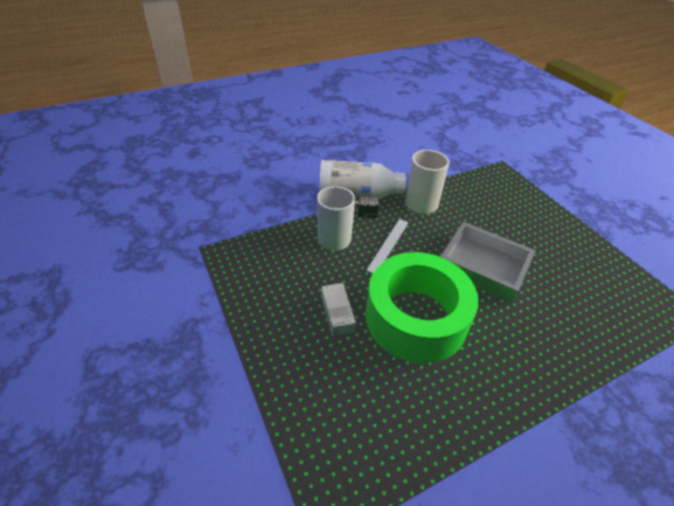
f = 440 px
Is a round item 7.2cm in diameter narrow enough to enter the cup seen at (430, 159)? no
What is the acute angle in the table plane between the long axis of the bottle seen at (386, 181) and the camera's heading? around 90 deg
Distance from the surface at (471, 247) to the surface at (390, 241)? around 10.6cm
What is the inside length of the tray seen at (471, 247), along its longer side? around 8.5cm
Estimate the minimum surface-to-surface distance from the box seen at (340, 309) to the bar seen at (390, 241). around 4.5cm
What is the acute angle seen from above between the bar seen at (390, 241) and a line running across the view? around 62 deg
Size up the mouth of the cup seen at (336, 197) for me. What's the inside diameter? around 4.2cm
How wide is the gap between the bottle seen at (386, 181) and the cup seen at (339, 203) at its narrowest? around 4.8cm
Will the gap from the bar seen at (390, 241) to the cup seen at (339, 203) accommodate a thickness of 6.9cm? no
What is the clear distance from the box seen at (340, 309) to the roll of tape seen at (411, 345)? around 1.6cm
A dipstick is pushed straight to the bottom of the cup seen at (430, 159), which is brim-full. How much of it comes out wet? around 6.8cm
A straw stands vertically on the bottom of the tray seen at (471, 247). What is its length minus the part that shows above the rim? around 1.8cm
